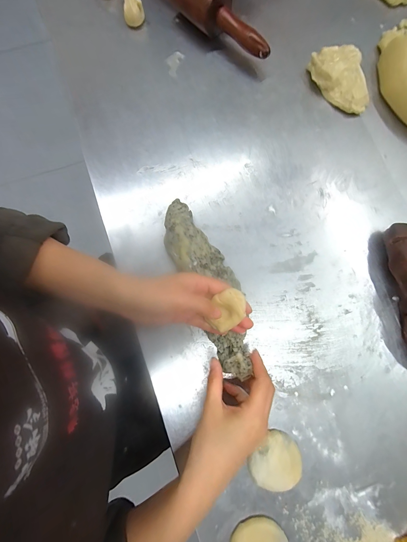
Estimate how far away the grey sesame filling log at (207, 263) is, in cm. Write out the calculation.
Edge pixels: (170, 204), (251, 375)
Real size ≈ 25.1 cm
Size in the image = sqrt((251 - 170)^2 + (375 - 204)^2) = 189 px
Focal length ≈ 250 px
Depth = focal length * real size / size in the image = 250 * 25.1 / 189 = 33.2 cm
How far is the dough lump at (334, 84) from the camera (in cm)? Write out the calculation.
Edge pixels: (346, 44), (346, 113)
Real size ≈ 10.9 cm
Size in the image = 113 - 44 = 69 px
Depth = focal length * real size / size in the image = 250 * 10.9 / 69 = 39.5 cm
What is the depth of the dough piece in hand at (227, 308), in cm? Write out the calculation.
Edge pixels: (227, 288), (226, 333)
Real size ≈ 5.2 cm
Size in the image = sqrt((227 - 226)^2 + (333 - 288)^2) = 45 px
Depth = focal length * real size / size in the image = 250 * 5.2 / 45 = 28.9 cm
